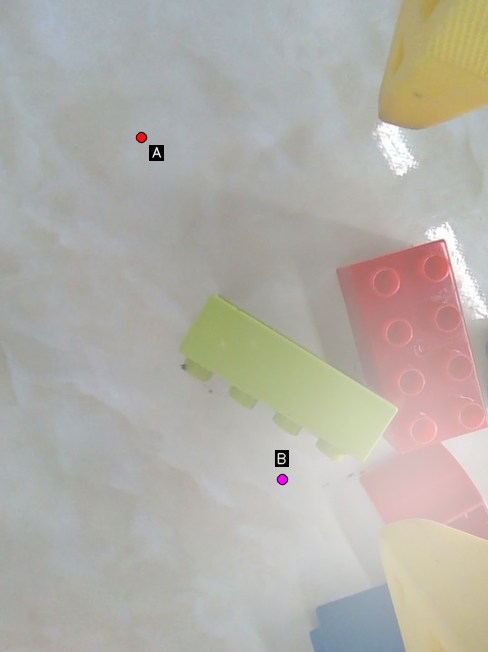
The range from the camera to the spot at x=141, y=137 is 139 mm.
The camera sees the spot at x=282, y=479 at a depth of 149 mm.
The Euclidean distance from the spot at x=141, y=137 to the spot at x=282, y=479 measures 133 mm.
